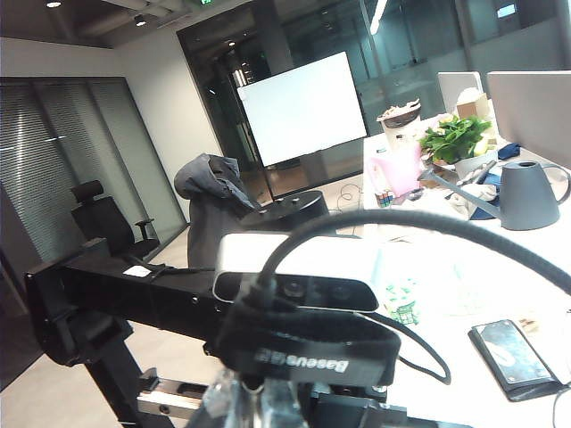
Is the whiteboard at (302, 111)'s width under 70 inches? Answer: yes
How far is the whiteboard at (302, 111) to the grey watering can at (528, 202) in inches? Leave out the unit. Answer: 137.2
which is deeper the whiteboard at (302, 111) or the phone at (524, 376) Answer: whiteboard
